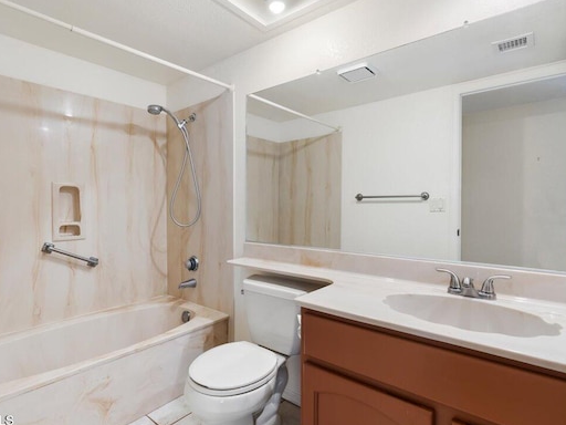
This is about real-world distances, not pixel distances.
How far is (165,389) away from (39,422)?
0.63 meters

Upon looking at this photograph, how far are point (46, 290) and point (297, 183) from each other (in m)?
1.81

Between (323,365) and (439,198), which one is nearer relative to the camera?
(323,365)

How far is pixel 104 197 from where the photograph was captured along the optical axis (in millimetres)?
2160

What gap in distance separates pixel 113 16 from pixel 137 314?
1.99m

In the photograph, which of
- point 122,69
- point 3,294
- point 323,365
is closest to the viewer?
point 323,365

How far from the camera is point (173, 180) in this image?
2.49 metres

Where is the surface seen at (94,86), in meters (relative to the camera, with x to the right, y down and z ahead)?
(-1.41, -0.94, 2.10)

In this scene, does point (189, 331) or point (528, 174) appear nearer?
point (528, 174)

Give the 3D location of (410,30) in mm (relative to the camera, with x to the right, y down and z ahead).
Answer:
(574, -830, 1403)

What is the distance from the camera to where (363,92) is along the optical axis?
5.29 feet

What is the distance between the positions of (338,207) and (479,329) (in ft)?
2.71

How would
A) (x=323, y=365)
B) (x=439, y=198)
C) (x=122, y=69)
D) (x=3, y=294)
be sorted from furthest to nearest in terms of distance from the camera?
1. (x=122, y=69)
2. (x=3, y=294)
3. (x=439, y=198)
4. (x=323, y=365)

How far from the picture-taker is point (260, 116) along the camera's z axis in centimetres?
198

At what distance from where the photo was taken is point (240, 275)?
2067mm

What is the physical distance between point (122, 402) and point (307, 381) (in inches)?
45.1

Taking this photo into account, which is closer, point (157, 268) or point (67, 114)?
point (67, 114)

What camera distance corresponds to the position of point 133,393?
163cm

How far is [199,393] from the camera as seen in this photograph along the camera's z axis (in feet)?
4.10

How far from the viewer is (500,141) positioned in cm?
128

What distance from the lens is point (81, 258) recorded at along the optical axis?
201 cm

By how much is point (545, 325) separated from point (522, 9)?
112cm

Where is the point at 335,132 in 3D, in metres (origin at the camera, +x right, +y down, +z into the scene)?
(0.29, -0.46, 1.73)
